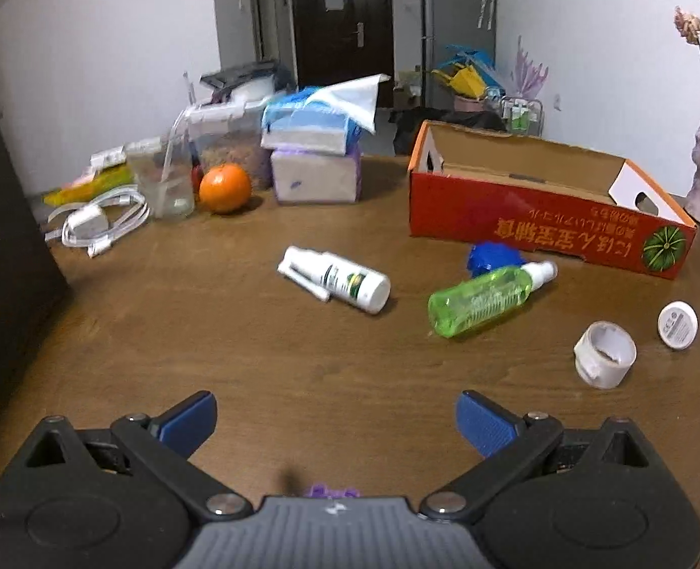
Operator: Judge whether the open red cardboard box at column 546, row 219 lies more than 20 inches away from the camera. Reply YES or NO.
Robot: NO
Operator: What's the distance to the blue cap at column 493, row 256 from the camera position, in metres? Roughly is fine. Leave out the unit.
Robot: 0.32
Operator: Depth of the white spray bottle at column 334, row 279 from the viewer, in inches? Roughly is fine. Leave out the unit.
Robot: 12
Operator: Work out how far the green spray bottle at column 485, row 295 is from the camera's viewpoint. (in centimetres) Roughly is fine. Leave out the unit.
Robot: 26
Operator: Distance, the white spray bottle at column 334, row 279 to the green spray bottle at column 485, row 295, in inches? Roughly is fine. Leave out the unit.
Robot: 5
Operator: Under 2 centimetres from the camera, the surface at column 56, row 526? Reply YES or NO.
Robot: NO
